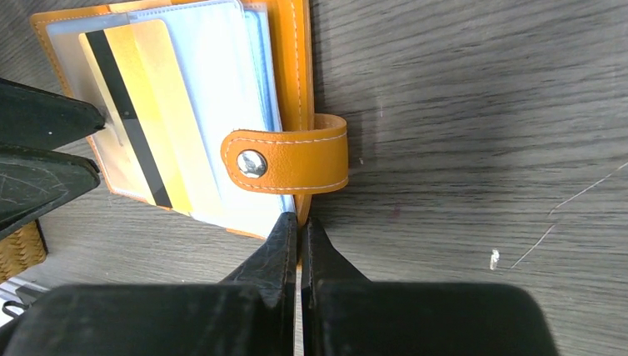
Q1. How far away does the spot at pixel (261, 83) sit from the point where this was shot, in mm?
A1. 119 millimeters.

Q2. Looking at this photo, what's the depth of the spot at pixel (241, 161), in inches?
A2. 4.4 inches.

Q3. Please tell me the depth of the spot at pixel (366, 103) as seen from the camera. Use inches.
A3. 4.6 inches.

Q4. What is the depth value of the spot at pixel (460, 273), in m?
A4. 0.126 meters.

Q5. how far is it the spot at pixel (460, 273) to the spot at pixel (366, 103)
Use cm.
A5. 6.8 centimeters.

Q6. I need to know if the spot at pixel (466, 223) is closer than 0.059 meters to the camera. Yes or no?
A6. No.

